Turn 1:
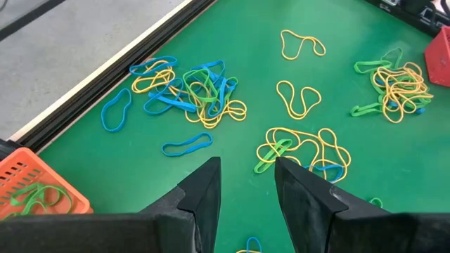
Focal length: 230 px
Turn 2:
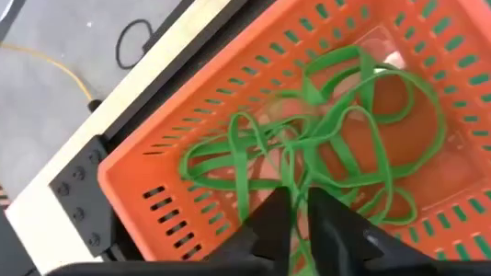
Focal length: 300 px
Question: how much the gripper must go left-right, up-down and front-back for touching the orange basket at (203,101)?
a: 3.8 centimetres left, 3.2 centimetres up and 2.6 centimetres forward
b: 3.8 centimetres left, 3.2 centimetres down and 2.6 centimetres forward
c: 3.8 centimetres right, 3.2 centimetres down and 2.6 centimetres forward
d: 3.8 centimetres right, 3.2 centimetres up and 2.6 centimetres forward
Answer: a

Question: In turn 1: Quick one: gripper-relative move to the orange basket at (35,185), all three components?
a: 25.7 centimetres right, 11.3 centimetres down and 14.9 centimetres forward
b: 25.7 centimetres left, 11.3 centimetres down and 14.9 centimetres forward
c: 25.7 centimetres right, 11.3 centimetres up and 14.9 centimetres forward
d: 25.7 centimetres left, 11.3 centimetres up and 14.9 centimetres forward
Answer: b

